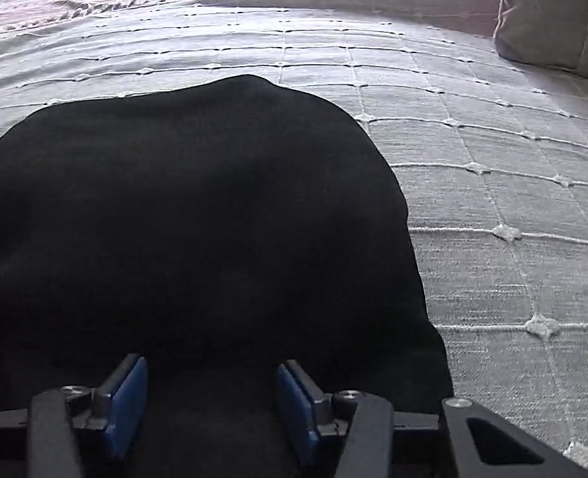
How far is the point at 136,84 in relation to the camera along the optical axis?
12.81 inches

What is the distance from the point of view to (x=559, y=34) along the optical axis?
42.5 centimetres

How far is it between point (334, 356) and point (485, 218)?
101 millimetres

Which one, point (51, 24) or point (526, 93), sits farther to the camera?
point (51, 24)

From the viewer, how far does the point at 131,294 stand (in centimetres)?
12.8

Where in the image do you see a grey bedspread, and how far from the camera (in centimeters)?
(519,219), 19.2 centimeters

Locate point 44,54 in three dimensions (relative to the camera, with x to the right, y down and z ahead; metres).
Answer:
(-0.252, -0.198, 0.437)

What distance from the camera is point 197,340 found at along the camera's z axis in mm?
127

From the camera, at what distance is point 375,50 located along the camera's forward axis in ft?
1.273

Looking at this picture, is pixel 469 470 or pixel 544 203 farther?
pixel 544 203

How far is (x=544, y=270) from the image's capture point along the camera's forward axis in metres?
0.166

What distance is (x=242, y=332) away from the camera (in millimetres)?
128

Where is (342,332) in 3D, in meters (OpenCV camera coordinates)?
(0.014, 0.025, 0.132)

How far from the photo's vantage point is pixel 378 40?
1.363 feet

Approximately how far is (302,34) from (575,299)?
0.361 meters

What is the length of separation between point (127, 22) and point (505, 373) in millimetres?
551

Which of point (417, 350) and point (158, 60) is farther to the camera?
point (158, 60)

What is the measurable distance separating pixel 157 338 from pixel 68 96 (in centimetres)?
25.9
